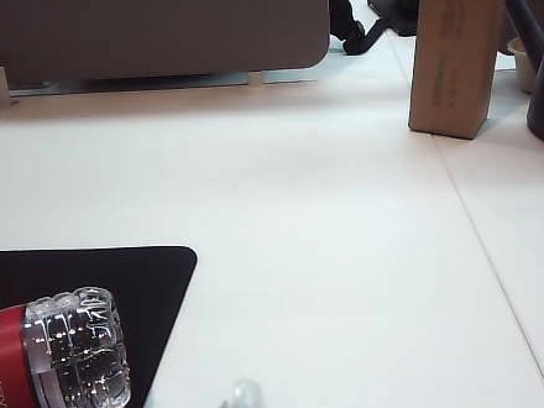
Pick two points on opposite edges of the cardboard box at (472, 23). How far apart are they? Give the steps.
True size: about 7.4 cm
Endpoints: (419, 18), (502, 26)
Size in pixels = sqrt((502 - 419)^2 + (26 - 18)^2) = 83 px
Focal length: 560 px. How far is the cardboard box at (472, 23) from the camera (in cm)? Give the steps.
Distance from the camera = focal length * true size / size in pixels = 560 * 7.4 / 83 = 49.9 cm
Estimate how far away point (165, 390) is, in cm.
30.1
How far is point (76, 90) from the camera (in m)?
0.790
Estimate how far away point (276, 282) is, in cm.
37.6
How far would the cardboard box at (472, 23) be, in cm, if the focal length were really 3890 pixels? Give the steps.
Distance from the camera = focal length * true size / size in pixels = 3890 * 7.4 / 83 = 346.8 cm
